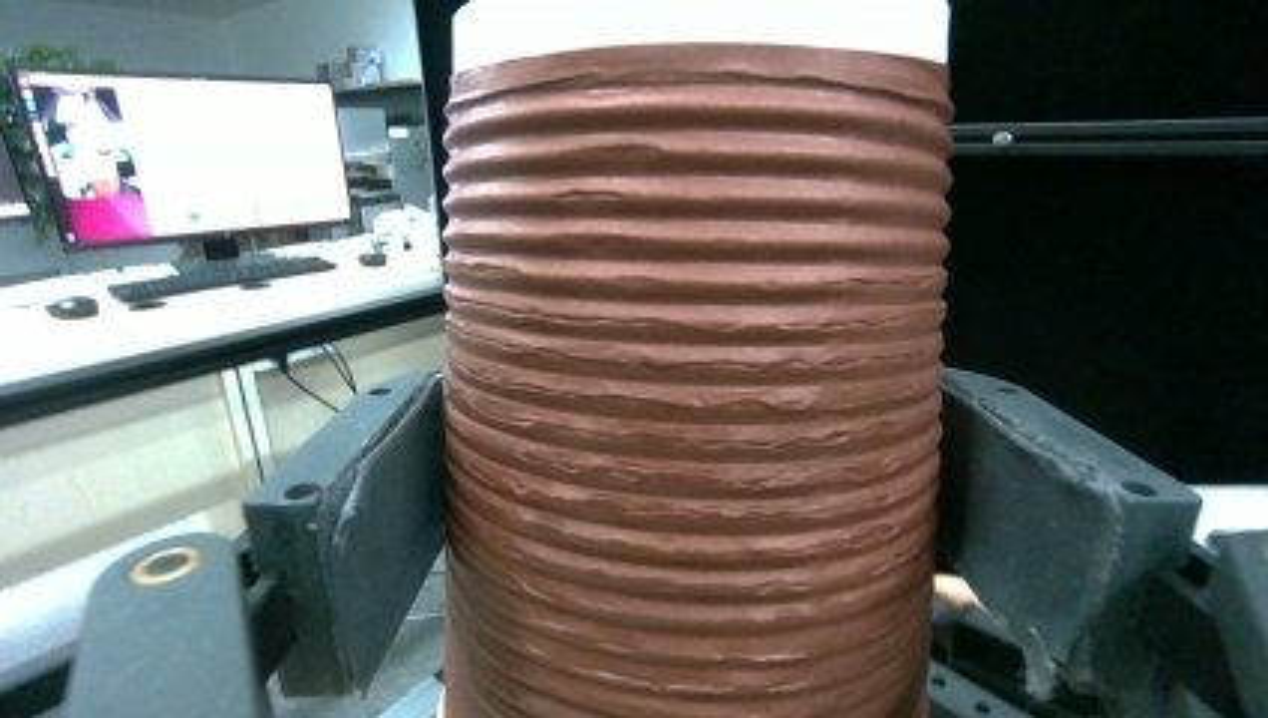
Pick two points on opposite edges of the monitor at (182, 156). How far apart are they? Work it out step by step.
Physical size ~ 34.4 cm
Endpoints: (182, 79), (182, 237)
Size in pixels = 237 - 79 = 158 px
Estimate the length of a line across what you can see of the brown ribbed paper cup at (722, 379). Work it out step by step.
Physical size ~ 5.7 cm
Endpoints: (450, 379), (937, 379)
Size in pixels = 937 - 450 = 487 px
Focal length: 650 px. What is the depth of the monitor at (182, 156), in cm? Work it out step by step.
Depth = focal length * physical size / size in pixels = 650 * 34.4 / 158 = 141.5 cm
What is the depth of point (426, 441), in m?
0.085
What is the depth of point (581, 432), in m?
0.066
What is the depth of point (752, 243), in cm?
6.1
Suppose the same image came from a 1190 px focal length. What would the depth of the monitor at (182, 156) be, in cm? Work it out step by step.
Depth = focal length * physical size / size in pixels = 1190 * 34.4 / 158 = 259.1 cm
